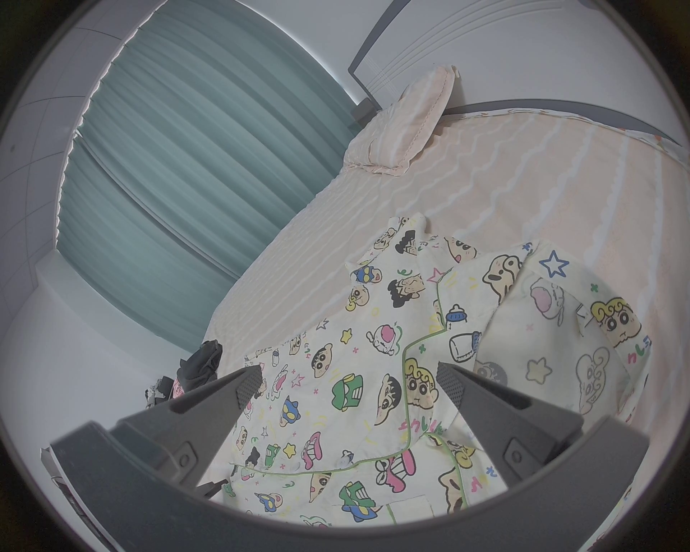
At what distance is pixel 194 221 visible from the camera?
4.025 feet

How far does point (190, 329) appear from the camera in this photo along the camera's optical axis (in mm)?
1694

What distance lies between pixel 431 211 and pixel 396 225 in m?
0.068

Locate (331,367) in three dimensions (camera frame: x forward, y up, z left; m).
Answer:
(0.247, -0.128, 0.018)

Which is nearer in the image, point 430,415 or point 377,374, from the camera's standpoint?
point 430,415

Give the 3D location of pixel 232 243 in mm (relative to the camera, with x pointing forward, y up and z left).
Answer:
(1417, 277, 946)

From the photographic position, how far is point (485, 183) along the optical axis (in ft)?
0.795

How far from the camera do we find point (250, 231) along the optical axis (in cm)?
140.5

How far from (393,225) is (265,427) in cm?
44.1

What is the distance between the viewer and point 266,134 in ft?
3.486

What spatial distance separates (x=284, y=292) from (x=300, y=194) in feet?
3.554

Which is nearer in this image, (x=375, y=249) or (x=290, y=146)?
(x=375, y=249)

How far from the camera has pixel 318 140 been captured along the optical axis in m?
1.192

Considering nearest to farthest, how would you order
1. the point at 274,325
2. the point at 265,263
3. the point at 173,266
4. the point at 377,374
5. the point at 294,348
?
the point at 377,374 → the point at 294,348 → the point at 274,325 → the point at 265,263 → the point at 173,266

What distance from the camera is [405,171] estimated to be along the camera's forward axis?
0.451 metres

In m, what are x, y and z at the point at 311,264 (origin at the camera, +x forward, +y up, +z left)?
(0.512, 0.034, 0.091)

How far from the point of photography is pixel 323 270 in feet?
1.441

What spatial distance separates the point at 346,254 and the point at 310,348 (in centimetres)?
21.3

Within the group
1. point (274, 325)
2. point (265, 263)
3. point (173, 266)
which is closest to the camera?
point (274, 325)

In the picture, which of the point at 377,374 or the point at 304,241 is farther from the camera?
the point at 304,241

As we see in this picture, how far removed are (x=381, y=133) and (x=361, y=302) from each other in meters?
0.571

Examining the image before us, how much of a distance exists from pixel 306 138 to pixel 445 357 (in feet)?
5.026

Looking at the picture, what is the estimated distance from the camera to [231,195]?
1218 millimetres
